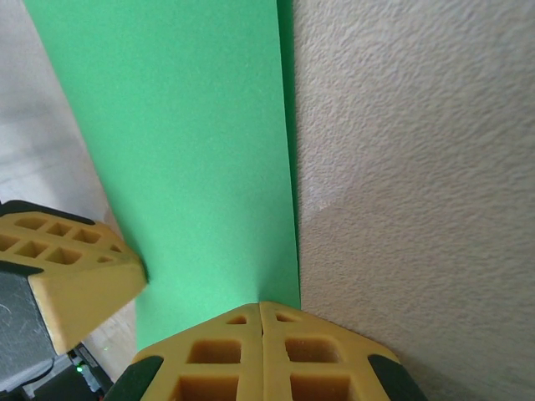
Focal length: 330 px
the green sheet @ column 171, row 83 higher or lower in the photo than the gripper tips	higher
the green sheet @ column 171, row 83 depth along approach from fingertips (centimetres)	1.0
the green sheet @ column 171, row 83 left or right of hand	left
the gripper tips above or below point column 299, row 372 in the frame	above
